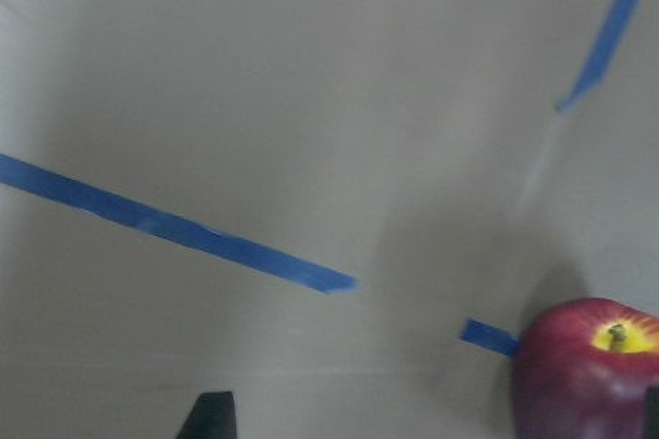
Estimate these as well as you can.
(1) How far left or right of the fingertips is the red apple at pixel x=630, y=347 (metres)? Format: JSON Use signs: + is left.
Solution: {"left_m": -0.101}
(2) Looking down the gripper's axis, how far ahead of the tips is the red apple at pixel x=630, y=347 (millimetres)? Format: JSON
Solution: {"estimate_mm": 146}
